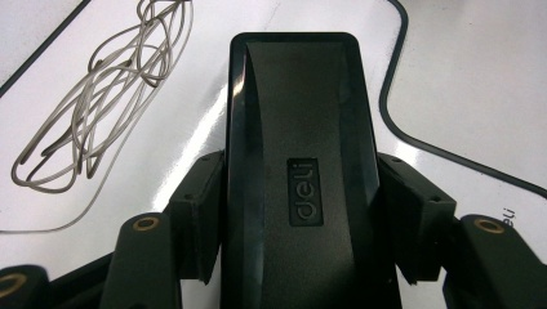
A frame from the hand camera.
What distance is the scribble at (97, 102) from the camera at?
[A] 8.5 in
[B] 5.0 in
[B]
From where the camera stands, is the spot at (379, 65) or the black block eraser at (297, 83) closer?
[A] the black block eraser at (297, 83)
[B] the spot at (379, 65)
[A]
Not the pixel distance, the real one: how far is the scribble at (97, 102) from the black block eraser at (297, 83)?
[A] 32.4 in
[B] 3.8 in
[C] 7.7 in
[D] 15.8 in
[B]
So is the spot at (165, 71) further from the camera than 2 in, would you say?
[A] No
[B] Yes
[B]
Which object, the spot at (276, 179) or the spot at (497, 155), has more distance to the camera?
[A] the spot at (497, 155)
[B] the spot at (276, 179)
[A]
The spot at (238, 214) further away than the spot at (399, 31)?
[A] Yes
[B] No
[B]
Is the spot at (443, 178) nearer than 11 in to the camera or not?
[A] Yes
[B] No
[A]
